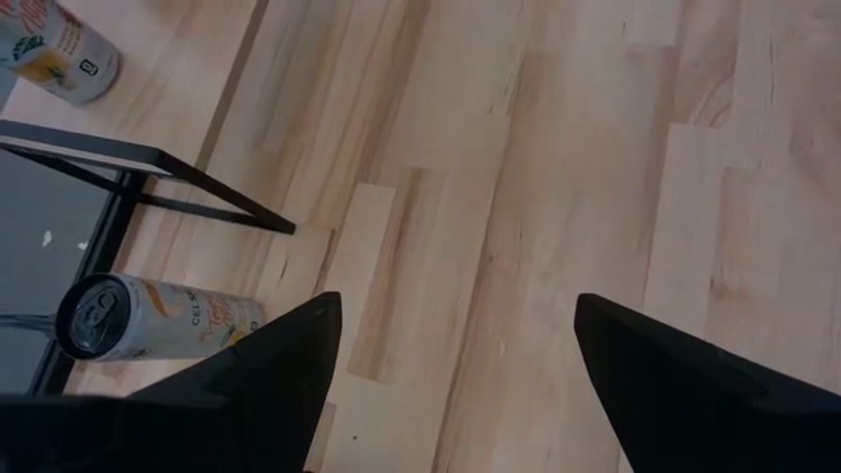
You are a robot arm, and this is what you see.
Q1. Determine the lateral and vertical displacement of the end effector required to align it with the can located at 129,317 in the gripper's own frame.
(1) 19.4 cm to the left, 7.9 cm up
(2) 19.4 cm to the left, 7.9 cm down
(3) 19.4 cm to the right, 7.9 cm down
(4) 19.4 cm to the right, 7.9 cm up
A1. (2)

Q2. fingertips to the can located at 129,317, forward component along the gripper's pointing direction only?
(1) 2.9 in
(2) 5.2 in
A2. (2)

